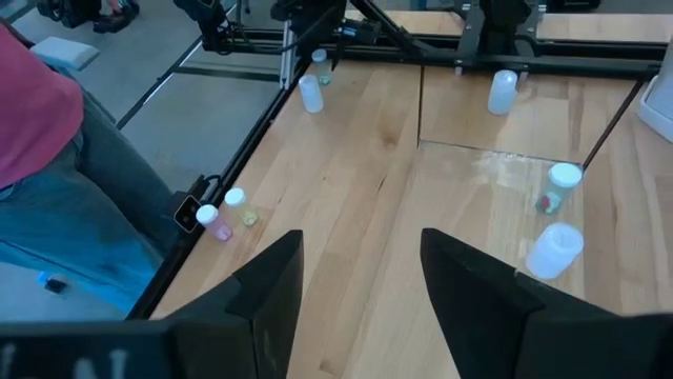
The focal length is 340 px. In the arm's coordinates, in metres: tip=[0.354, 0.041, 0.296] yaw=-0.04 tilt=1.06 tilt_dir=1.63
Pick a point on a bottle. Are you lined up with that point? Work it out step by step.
Bottle: pixel (235, 198)
Going straight down, the gripper lands: below the image
Gap right in the image ~ -0.191 m
Gap up in the image ~ 0.220 m
Image right, in the arm's axes = (cos(yaw), sin(yaw)) = (cos(-0.04), sin(-0.04)) = (0.999, -0.040)
Image up, in the arm's axes = (-sin(yaw), cos(yaw)) = (0.040, 0.999)
Move = gap right * image right + gap up * image up = -0.191 * (0.999, -0.040) + 0.220 * (0.040, 0.999) = (-0.182, 0.227) m
Target = tip + move = (0.354, 0.041) + (-0.182, 0.227) = (0.172, 0.268) m
Distance to move = sqrt((-0.182)**2 + 0.227**2) = 0.291 m
Lined up (within 0.02 m)? 0.291 >= 0.02, so no
